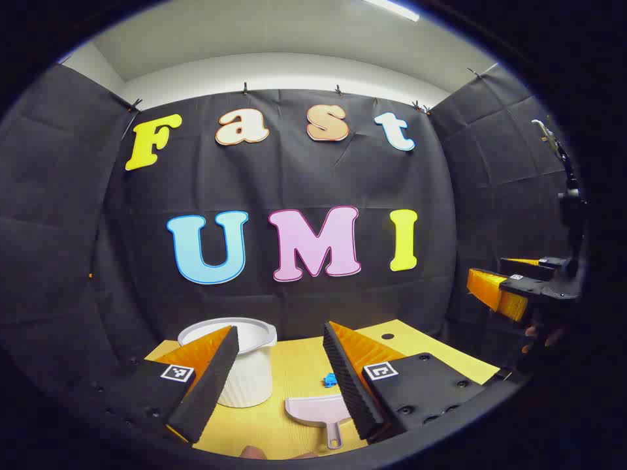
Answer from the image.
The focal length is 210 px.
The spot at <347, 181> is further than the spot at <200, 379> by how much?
707 mm

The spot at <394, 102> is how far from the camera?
848 mm

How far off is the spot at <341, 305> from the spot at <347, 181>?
534 mm

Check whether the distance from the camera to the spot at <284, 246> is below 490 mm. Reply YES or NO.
NO

